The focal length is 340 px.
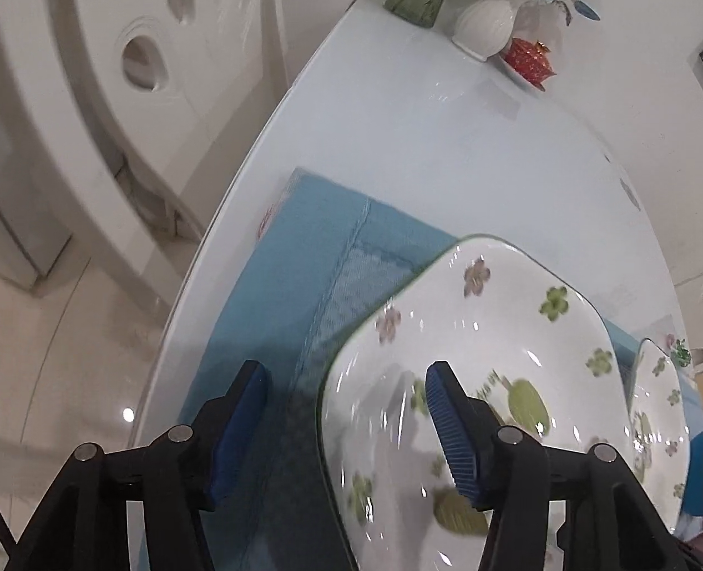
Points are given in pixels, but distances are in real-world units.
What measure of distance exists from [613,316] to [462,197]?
0.179 metres

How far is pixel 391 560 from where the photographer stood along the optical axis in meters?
0.092

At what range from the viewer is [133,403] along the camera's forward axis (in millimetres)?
637

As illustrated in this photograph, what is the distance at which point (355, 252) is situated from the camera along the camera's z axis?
0.146 meters

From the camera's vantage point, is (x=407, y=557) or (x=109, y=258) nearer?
(x=407, y=557)

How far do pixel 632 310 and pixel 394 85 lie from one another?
1.075 feet

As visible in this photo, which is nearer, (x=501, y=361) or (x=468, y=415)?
(x=468, y=415)

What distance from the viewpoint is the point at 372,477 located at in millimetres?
105

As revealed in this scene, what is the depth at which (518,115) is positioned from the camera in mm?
382

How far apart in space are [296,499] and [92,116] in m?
0.191

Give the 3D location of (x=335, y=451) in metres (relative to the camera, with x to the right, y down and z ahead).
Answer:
(-0.005, 0.055, 0.103)

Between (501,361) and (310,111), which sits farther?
(310,111)

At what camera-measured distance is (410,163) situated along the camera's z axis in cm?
21.7

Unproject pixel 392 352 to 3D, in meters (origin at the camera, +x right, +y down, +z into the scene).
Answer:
(0.016, 0.025, 0.127)

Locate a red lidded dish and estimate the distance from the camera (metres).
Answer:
(529,57), 0.450 metres

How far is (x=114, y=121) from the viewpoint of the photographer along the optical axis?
0.423 feet

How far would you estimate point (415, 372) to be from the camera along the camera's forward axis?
12.9 centimetres

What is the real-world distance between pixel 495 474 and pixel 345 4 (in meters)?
0.557

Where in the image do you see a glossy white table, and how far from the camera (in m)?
(432, 132), 0.253 m
